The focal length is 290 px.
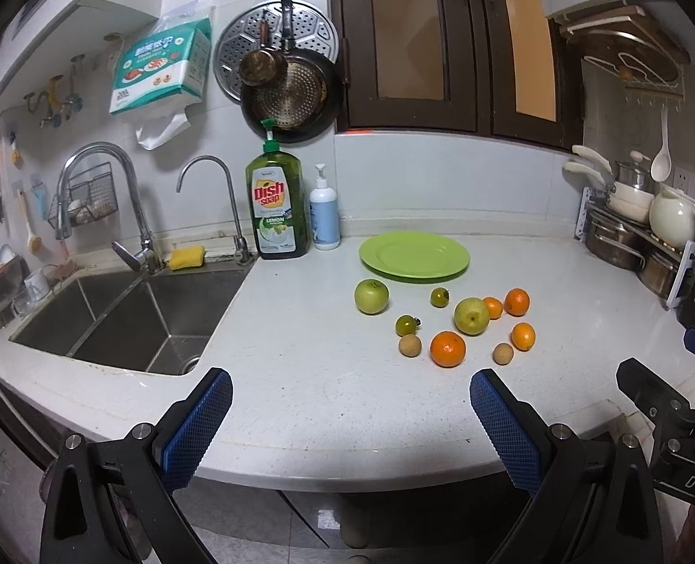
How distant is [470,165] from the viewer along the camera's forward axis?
0.618 m

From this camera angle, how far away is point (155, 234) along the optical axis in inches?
27.56

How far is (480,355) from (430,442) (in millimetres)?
144

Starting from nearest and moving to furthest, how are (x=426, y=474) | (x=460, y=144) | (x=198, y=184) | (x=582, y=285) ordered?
1. (x=426, y=474)
2. (x=582, y=285)
3. (x=460, y=144)
4. (x=198, y=184)

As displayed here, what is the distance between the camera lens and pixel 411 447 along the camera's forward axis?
23.1 cm

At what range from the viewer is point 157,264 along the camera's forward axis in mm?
646

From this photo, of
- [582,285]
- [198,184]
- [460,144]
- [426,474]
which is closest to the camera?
[426,474]

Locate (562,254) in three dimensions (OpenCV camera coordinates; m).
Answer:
(0.551, -0.075, 0.585)

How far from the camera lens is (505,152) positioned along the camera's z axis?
59.4 centimetres

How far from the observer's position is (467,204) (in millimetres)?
669

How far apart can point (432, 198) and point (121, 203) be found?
2.919 feet

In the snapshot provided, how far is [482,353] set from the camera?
33.0 centimetres

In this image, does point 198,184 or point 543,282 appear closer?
point 543,282

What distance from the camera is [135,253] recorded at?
61.6 centimetres

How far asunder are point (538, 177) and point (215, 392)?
835 millimetres

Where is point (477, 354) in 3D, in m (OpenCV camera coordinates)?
(0.164, 0.091, 0.328)

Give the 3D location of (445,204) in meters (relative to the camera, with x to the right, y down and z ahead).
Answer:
(0.244, -0.195, 0.670)

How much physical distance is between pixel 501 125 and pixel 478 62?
0.188 metres

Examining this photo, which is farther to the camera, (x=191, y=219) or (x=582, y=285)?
(x=191, y=219)

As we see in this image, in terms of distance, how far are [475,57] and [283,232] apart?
67.4 cm

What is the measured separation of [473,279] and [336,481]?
413 mm

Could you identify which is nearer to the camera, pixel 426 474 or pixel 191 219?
pixel 426 474

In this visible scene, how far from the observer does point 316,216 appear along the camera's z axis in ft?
1.956
